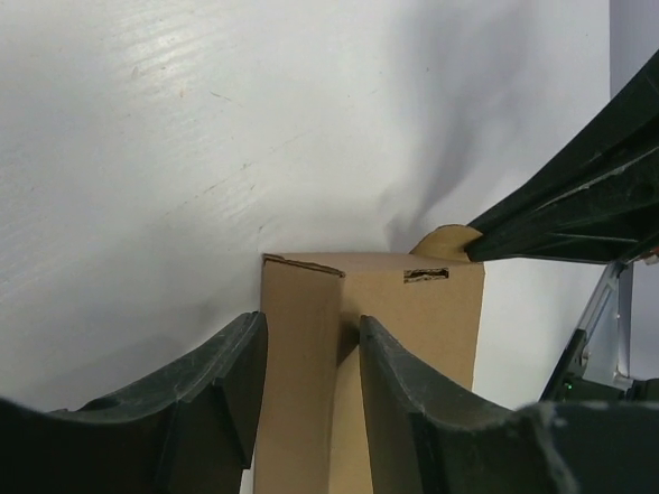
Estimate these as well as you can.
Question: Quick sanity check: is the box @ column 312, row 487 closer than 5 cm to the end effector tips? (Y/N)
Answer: N

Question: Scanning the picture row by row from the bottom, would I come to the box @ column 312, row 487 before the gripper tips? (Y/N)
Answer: Y

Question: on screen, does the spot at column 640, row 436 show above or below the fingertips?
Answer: below

